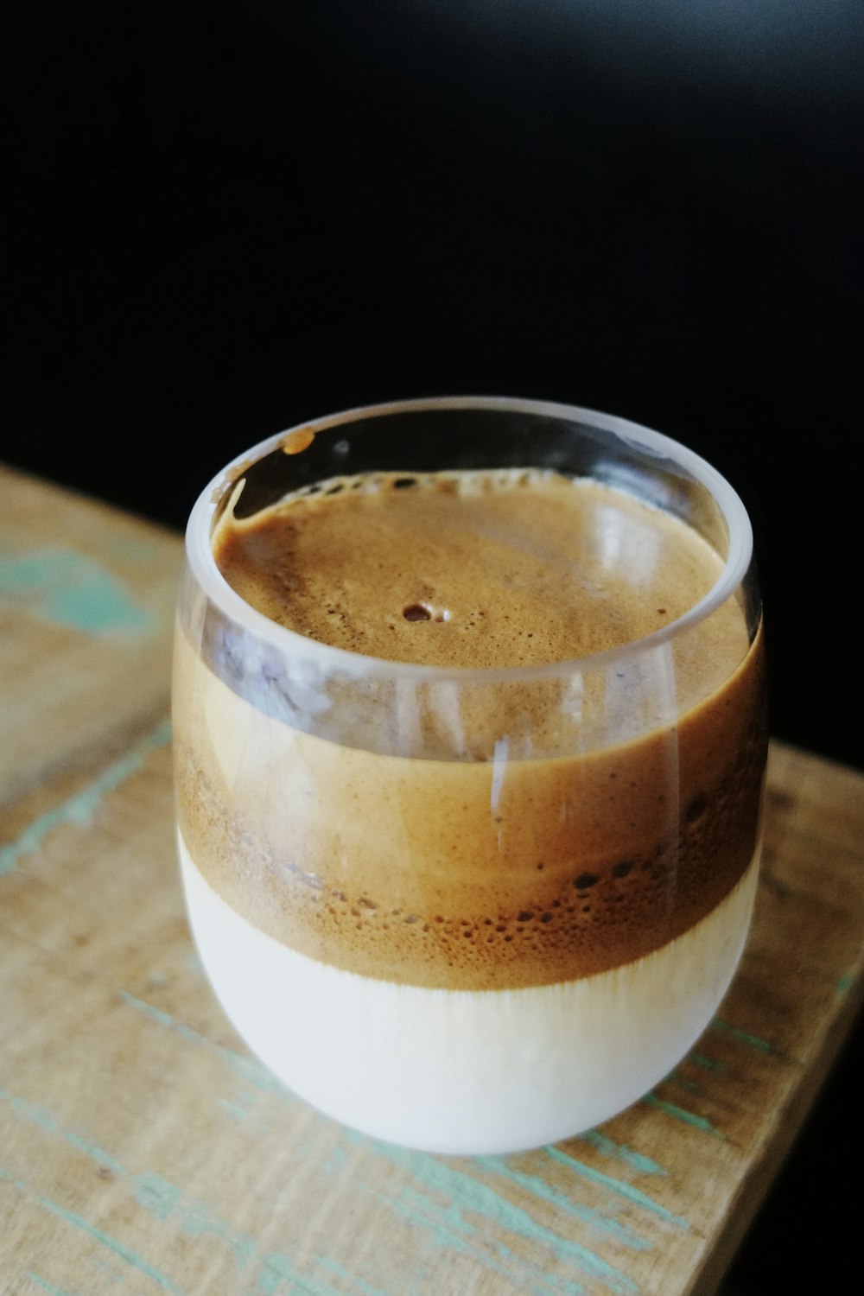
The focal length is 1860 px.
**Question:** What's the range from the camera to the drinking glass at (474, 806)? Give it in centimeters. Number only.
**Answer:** 23.2

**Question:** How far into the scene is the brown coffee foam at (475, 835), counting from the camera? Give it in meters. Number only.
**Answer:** 0.233

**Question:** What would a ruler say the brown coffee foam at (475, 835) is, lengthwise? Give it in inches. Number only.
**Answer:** 2.9

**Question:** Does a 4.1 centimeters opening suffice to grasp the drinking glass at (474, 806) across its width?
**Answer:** No

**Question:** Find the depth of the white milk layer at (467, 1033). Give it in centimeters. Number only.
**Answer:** 24.7

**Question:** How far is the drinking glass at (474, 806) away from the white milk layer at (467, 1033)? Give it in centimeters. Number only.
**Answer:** 3.5

